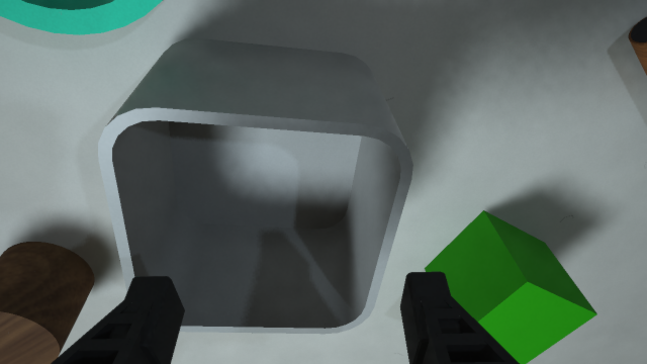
The z-distance from the camera to the cylinder located at (39,300) is 19.7 centimetres.
The distance between the camera and the point at (546,8) comes out to 16.9 centimetres.
The distance between the camera and the cube located at (512,286) comes out to 19.3 centimetres.
In this image, the depth of the bin located at (258,190) is roughly 20.7 centimetres.
Along the camera's viewing axis, the point at (307,97) is 13.1 centimetres out.
Measured from the camera, the point at (183,28) is 16.4 centimetres away.
The point at (360,15) sits 16.5 centimetres from the camera.
Of the pair the point at (191,81) and the point at (543,204), the one farther out is the point at (543,204).
